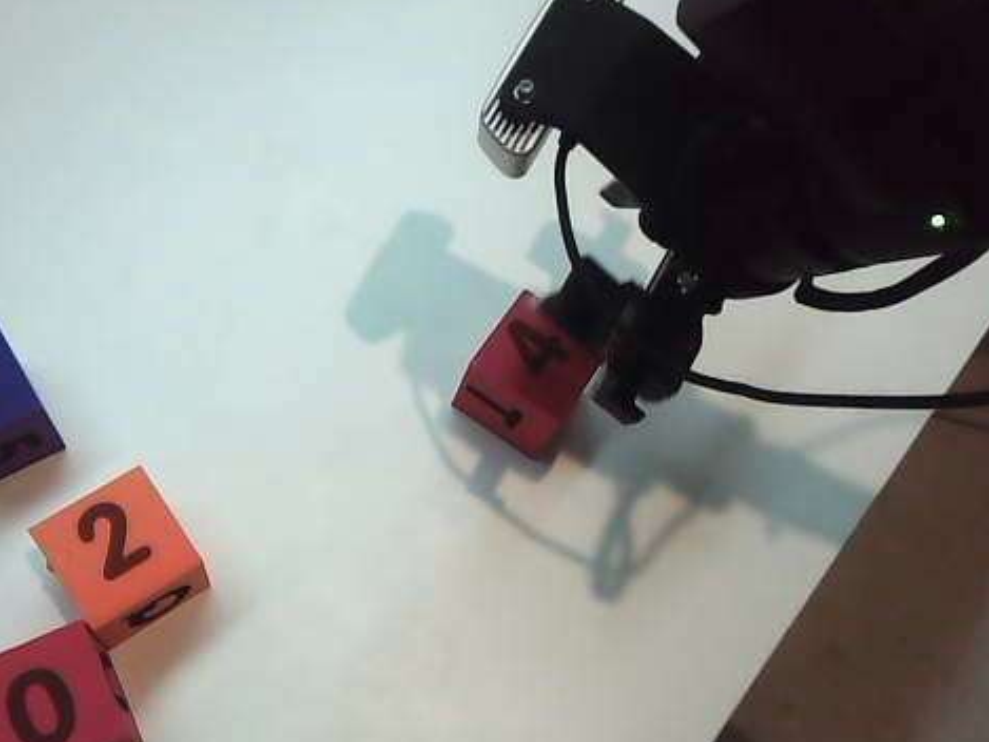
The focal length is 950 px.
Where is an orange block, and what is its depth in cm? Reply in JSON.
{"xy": [117, 547], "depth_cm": 39.1}
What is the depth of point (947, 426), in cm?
141.8
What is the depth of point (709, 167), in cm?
32.1
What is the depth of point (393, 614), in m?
0.449
